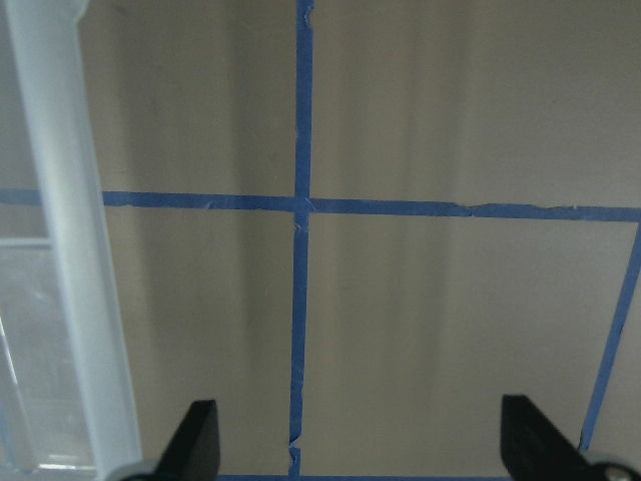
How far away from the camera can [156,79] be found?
0.29 meters

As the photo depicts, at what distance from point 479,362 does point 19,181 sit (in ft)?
1.16

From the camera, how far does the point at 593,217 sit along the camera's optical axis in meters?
0.32

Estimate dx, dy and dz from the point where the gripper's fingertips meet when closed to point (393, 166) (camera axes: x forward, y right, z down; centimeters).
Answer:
(14.8, 3.5, -10.6)

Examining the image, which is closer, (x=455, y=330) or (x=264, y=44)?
(x=264, y=44)

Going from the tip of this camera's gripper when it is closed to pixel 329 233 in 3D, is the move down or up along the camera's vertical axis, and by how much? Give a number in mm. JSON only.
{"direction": "up", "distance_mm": 62}

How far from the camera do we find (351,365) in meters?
0.36

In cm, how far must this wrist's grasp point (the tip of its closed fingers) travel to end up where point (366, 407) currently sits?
22.7

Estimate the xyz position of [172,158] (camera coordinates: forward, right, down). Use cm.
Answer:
(30.3, -9.8, -5.3)

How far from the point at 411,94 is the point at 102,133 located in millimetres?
197

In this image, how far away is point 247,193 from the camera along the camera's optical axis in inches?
12.29

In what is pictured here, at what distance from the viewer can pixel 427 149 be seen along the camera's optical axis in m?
0.30

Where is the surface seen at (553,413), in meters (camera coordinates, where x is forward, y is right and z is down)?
(0.379, 0.188, 0.141)

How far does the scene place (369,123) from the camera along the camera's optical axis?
298 mm

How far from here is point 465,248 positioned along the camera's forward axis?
329 millimetres

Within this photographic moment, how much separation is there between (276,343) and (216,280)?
67 mm

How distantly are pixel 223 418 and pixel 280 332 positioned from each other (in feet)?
0.30

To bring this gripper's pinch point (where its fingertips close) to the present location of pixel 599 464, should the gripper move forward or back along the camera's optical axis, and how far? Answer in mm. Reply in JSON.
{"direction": "back", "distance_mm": 53}

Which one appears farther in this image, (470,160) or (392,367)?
(392,367)

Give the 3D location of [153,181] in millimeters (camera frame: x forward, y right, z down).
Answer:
(308, -112, -39)

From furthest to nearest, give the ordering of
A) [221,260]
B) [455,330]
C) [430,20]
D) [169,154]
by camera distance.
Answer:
[455,330] → [221,260] → [169,154] → [430,20]

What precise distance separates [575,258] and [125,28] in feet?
1.09

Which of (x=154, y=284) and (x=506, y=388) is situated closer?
(x=154, y=284)

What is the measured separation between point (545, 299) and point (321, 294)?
0.544ft

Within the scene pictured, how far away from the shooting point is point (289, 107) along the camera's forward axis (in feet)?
0.96

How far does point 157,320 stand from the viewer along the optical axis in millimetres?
343

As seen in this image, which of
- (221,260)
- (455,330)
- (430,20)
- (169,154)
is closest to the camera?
(430,20)
